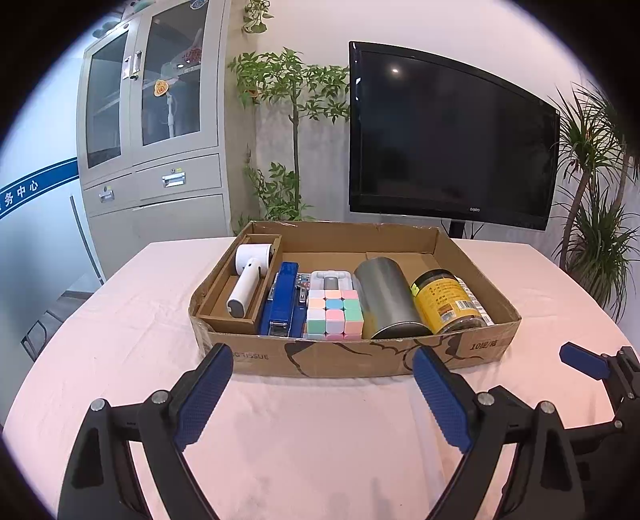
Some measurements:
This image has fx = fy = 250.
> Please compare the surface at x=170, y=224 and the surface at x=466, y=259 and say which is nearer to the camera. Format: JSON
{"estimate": "surface at x=466, y=259"}
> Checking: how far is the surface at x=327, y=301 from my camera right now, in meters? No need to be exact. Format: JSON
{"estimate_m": 0.29}
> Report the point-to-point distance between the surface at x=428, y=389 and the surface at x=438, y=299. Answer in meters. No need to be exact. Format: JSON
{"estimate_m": 0.22}
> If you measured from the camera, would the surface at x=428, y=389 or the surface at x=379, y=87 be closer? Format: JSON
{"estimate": "surface at x=428, y=389"}
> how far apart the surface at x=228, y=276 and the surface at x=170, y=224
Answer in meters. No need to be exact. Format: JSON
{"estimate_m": 0.67}
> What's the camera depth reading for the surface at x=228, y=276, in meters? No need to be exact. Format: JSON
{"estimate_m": 0.41}
